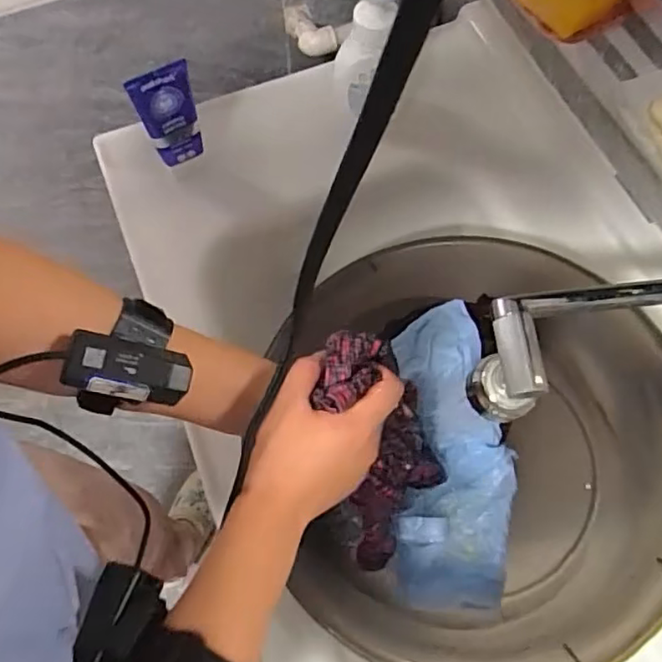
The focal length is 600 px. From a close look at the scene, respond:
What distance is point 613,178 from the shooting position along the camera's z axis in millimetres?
634

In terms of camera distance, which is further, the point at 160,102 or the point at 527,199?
the point at 527,199

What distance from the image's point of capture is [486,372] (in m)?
0.45

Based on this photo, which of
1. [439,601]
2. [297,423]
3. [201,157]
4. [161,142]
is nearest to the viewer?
[297,423]

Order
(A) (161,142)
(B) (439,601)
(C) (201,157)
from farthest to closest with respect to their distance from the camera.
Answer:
(C) (201,157), (A) (161,142), (B) (439,601)

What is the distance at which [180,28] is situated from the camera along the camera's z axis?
78.0 centimetres

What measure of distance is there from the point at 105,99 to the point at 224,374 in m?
0.59

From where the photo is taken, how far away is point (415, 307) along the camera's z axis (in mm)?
638

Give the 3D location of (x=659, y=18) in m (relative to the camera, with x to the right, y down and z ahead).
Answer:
(0.291, -0.278, 0.521)

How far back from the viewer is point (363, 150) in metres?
0.12

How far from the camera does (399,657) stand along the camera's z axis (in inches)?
17.04

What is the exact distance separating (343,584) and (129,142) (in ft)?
1.67

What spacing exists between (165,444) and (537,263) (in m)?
1.06

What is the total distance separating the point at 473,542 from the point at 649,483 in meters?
0.17

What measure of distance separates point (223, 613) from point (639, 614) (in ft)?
0.93

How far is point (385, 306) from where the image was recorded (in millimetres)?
636

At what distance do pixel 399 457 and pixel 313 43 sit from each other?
0.62 m

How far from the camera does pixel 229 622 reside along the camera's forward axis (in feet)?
1.08

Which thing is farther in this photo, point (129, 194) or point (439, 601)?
point (129, 194)

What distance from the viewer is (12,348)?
34.4cm

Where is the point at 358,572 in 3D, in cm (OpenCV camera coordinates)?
(2.4, 21.8, 54.7)

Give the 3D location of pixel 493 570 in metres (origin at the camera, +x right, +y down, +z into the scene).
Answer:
(0.148, 0.218, 0.552)

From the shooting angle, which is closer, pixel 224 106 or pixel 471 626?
pixel 471 626
